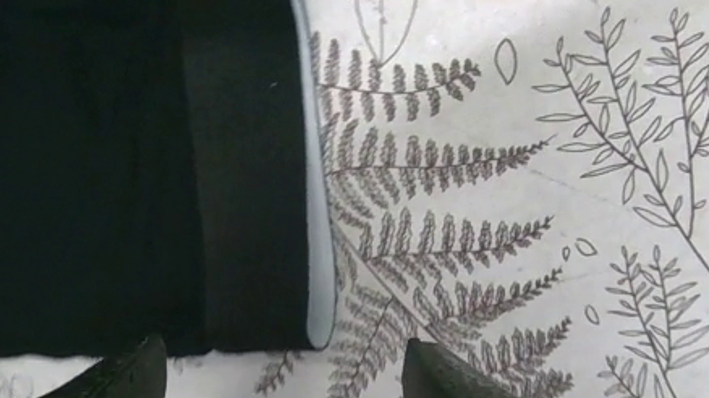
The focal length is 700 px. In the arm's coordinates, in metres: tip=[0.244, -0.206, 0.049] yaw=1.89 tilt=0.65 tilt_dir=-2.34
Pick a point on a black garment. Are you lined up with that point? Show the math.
Black garment: pixel (15, 38)
Spot straight below the gripper: (329, 301)
Error right in the image ≈ -0.084 m
Error up in the image ≈ 0.067 m
Image right, in the arm's axes = (cos(yaw), sin(yaw)) = (cos(1.89), sin(1.89)) = (-0.314, 0.949)
Image up, in the arm's axes = (-sin(yaw), cos(yaw)) = (-0.949, -0.314)
Move = error right × image right + error up × image up = -0.084 × (-0.314, 0.949) + 0.067 × (-0.949, -0.314) = (-0.037, -0.101) m
Goal = tip + move = (0.244, -0.206) + (-0.037, -0.101) = (0.207, -0.307) m
Distance to move = √((-0.037)² + (-0.101)²) = 0.108 m
Lined up (within 0.02 m)? 0.108 ≥ 0.02, so no
